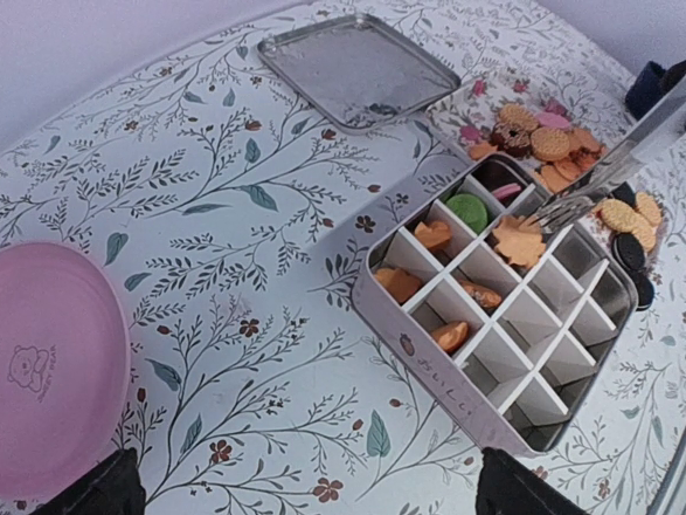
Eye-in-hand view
Input: Pushing the orange cookie at 549,143 leftward: does that bring it nearer the image centre?
Output: Yes
Input: If you faced the camera, which of your ears, left or right, would be nearer to the golden cookie at 513,114?
Output: Left
Input: Is nudging the orange cookie at 549,143 to the right in the camera frame the way to close the gap between it and the gripper?
Output: No
